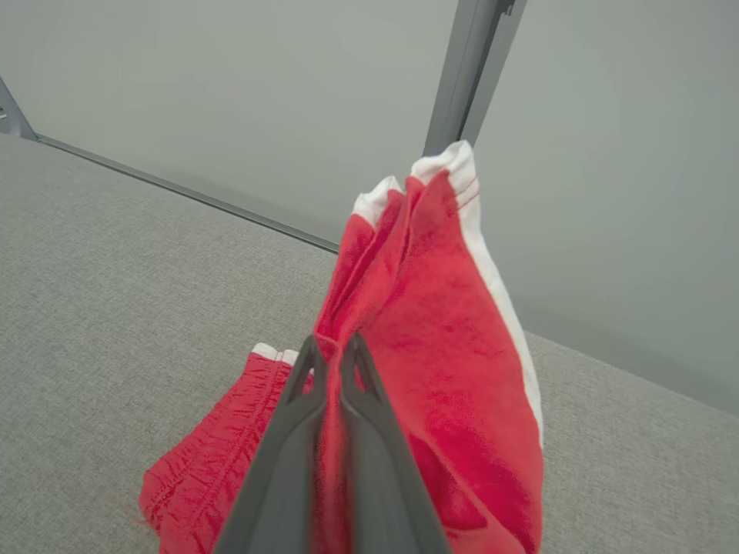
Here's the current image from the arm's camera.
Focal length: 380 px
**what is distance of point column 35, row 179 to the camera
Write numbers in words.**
Thirty-three centimetres.

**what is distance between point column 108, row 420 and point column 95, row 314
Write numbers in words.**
Eight centimetres.

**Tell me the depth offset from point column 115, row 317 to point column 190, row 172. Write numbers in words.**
Fifty-two centimetres.

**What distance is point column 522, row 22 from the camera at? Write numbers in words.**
Thirty-eight centimetres.

